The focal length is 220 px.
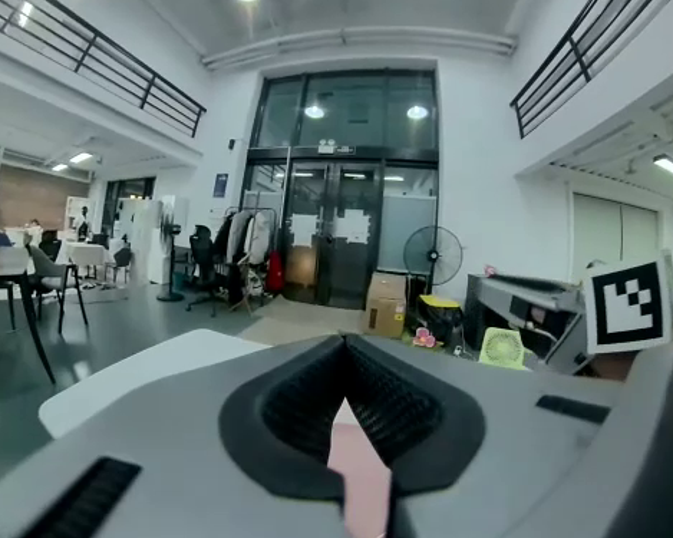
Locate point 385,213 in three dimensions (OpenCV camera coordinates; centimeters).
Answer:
(95.0, -107.5, 405.5)

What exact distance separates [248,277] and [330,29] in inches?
214.11

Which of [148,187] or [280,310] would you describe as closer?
[280,310]

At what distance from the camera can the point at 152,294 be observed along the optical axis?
353.8cm

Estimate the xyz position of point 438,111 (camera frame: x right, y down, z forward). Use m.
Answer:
(2.114, -3.180, 3.470)

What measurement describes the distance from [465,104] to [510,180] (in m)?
1.739

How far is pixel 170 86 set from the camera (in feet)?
9.908

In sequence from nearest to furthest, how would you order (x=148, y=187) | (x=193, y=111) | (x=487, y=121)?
(x=487, y=121) → (x=193, y=111) → (x=148, y=187)

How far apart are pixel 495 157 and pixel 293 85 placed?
16.109ft

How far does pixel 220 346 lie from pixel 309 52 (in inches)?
233.48

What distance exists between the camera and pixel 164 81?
110.85 inches

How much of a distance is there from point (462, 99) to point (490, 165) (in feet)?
4.830

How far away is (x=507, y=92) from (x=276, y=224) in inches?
224.13

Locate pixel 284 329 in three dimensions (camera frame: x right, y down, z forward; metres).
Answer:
(-0.763, 0.906, 3.220)

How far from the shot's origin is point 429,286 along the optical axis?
151.28 inches

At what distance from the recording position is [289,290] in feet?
15.157

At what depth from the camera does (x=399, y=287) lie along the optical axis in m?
3.509

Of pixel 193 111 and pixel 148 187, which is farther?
pixel 148 187

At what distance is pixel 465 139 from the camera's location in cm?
320.6

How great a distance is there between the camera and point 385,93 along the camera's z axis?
3.752m

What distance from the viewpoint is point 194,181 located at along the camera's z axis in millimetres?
4455

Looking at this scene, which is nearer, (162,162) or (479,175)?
(479,175)

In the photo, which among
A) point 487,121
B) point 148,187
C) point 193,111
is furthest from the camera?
point 148,187
